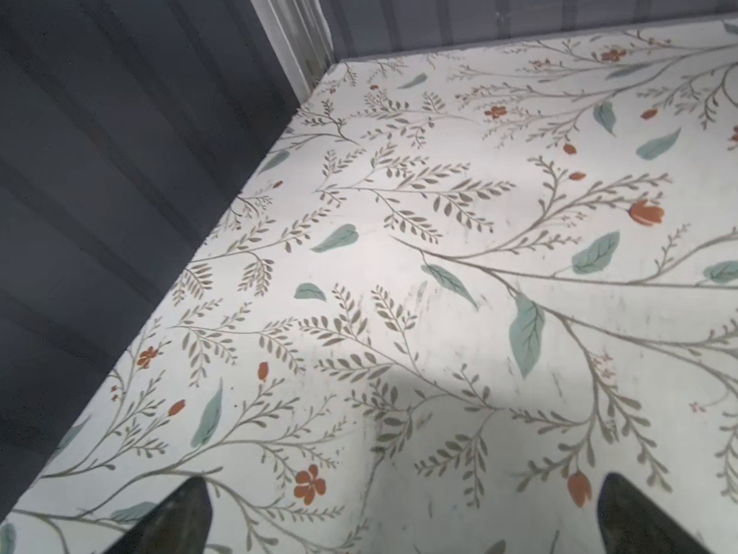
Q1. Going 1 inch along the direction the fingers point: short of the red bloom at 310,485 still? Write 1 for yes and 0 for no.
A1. 1

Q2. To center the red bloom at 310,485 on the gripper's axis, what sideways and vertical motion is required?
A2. 0.04 metres to the left and 0.06 metres down.

